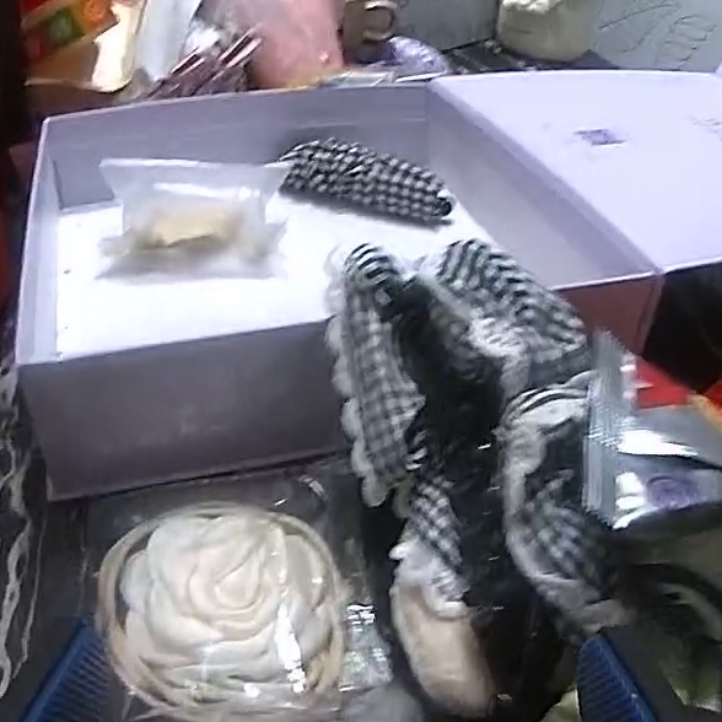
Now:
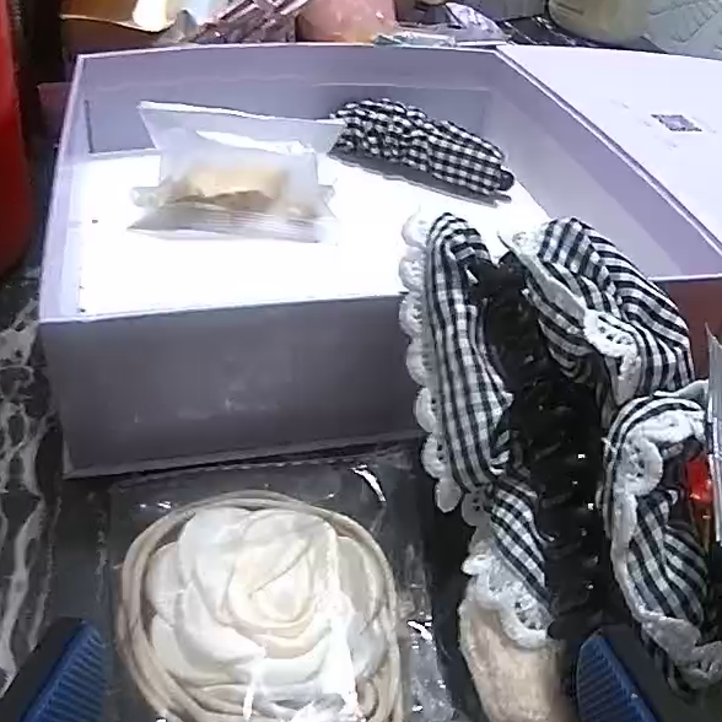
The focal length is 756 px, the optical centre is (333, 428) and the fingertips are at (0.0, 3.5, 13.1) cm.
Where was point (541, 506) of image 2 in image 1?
[454, 493]
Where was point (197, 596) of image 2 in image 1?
[163, 591]
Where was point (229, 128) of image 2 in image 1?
[182, 178]
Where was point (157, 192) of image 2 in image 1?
[122, 241]
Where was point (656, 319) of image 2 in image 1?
[550, 322]
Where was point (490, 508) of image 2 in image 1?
[412, 501]
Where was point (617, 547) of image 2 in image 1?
[507, 520]
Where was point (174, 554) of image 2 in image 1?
[144, 558]
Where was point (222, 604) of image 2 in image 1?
[185, 597]
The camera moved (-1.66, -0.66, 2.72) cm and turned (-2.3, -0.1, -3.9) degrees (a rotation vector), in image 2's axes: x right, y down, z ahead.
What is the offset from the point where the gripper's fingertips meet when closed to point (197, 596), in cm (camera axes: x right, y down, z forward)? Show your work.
In image 1: (163, 591)
Lens distortion: small
With the camera's turn undone = (163, 591) rotated by (2.3, 0.1, 3.9) degrees = (156, 548)
Parallax in y = 548 - 596 = -48 px
Pixels from centre = 548 - 428 = 120 px
Depth = (focal length * move down - pixels from centre * move ahead) / parallax = (756 * (-0.66) - 120 * 2.72) / (-48) = (-498.96 - 326.4) / (-48) = -825.36 / (-48) = 17.2 cm
Right of the camera = (x - centre x) * depth / focal length = (197 - 333) * 17.2 / 756 = -3.1 cm
Down from the camera = (y - centre y) * depth / focal length = (596 - 428) * 17.2 / 756 = 3.8 cm
Offset = (right, down, depth) - fingertips = (-3.1, 3.8, 17.2) - (0.0, 3.5, 13.1) = (-3.1, 0.3, 4.1) cm
Would closing now pinch that exact spot? no
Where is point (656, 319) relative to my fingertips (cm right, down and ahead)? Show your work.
In image 1: (550, 322)
Lens distortion: too large to triangulate
Depth ≈ 17.0 cm
Right of the camera ≈ 7.8 cm
Down from the camera ≈ -2.6 cm
Offset = (right, down, depth) - fingertips = (7.8, -2.6, 17.0) - (0.0, 3.5, 13.1) = (7.8, -6.1, 3.9) cm
Would closing now pinch that exact spot? no
